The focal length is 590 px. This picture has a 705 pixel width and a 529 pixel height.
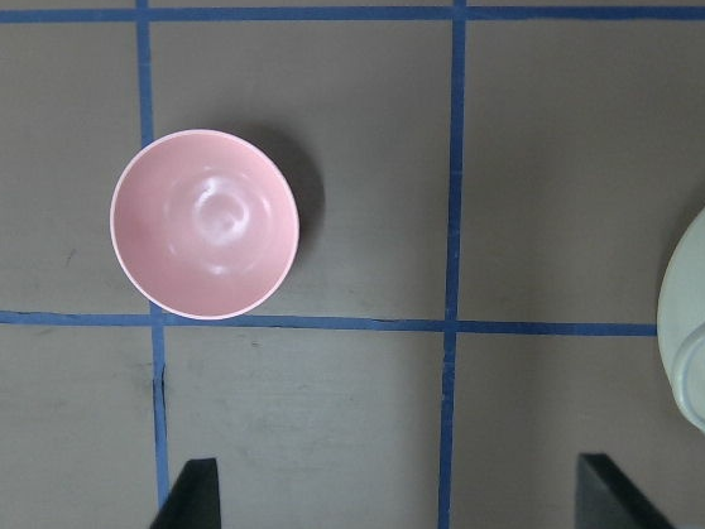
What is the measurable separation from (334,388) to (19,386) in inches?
10.62

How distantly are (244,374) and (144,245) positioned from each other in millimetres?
133

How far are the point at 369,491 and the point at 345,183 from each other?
25.9 cm

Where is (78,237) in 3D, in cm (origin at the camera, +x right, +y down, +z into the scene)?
(-22.3, -2.2, 47.6)

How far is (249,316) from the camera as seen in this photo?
1.569 feet

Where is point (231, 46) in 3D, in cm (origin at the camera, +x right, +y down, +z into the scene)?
(-9.2, -16.7, 44.7)

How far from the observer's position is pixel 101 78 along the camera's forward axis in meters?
0.455

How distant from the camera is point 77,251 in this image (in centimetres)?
47.8

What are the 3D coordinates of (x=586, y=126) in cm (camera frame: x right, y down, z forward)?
(17.6, -10.4, 44.2)

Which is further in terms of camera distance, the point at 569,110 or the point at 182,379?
the point at 182,379

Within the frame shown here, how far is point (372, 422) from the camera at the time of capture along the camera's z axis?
48.6 centimetres

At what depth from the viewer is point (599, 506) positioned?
0.132 meters

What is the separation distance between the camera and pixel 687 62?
432mm

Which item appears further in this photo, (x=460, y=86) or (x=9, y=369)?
(x=9, y=369)

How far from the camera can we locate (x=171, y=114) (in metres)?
0.457

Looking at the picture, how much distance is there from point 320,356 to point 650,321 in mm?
262

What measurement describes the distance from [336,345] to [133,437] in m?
0.194

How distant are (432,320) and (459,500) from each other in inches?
6.18

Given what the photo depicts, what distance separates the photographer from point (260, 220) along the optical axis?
1.490 feet

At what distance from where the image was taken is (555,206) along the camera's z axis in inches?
17.82

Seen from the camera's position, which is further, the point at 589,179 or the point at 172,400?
the point at 172,400
